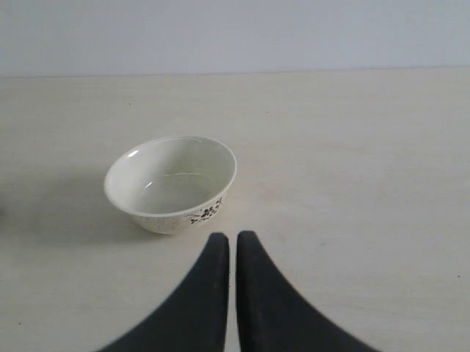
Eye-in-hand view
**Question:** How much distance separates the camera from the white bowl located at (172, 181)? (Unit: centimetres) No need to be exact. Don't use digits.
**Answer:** Forty centimetres

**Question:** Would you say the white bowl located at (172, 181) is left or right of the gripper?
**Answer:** Left

